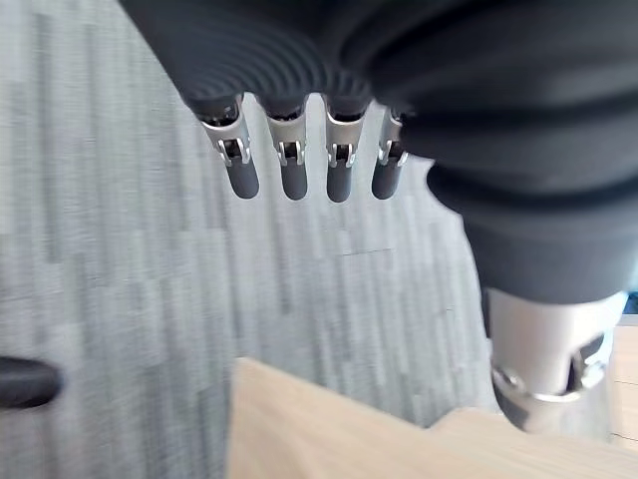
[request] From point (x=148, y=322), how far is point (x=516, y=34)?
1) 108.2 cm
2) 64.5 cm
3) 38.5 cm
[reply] 2
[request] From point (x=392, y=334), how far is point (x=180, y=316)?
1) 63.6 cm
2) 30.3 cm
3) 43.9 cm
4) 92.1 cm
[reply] 1
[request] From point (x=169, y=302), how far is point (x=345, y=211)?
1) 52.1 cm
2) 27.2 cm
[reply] 1
